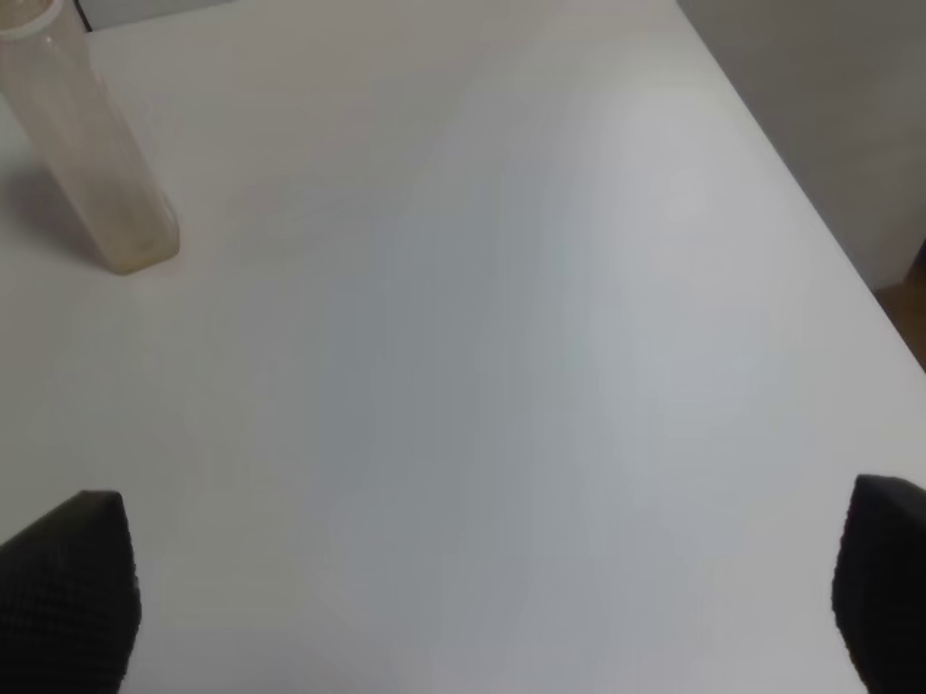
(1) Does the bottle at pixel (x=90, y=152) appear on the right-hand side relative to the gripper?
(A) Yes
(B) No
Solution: B
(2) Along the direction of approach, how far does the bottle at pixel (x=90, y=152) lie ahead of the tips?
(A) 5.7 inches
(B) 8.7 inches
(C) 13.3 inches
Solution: C
